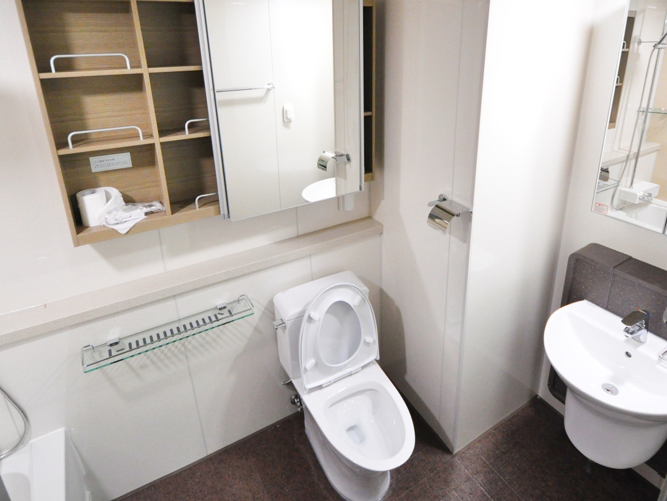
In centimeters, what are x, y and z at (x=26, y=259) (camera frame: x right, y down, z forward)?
(-100, 3, 154)

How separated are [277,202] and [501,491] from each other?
1.47 m

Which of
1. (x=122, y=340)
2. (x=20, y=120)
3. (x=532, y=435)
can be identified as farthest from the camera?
(x=532, y=435)

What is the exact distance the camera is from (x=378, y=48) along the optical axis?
184 cm

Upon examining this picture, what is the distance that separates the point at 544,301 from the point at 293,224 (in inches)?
45.5

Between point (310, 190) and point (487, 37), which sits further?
point (310, 190)

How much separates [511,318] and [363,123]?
1.01 metres

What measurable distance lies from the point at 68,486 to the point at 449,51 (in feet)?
6.21

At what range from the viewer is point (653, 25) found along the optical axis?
147 centimetres

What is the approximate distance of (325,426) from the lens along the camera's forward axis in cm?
177

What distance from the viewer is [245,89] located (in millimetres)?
1589

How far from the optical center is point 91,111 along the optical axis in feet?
4.80

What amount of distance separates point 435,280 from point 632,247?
2.34 ft

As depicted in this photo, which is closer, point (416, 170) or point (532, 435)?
point (416, 170)

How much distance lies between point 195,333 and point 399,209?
95 cm

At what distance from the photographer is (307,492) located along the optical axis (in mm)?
1955

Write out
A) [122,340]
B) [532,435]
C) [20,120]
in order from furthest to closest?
[532,435] > [122,340] > [20,120]

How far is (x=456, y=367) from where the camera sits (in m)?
1.92

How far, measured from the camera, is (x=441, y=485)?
1963 mm

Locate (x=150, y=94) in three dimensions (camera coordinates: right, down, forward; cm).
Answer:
(-55, -47, 142)

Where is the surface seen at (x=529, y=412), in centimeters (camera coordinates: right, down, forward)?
(94, 78, 227)

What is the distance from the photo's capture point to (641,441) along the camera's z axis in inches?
62.9

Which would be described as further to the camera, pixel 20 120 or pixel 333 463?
pixel 333 463
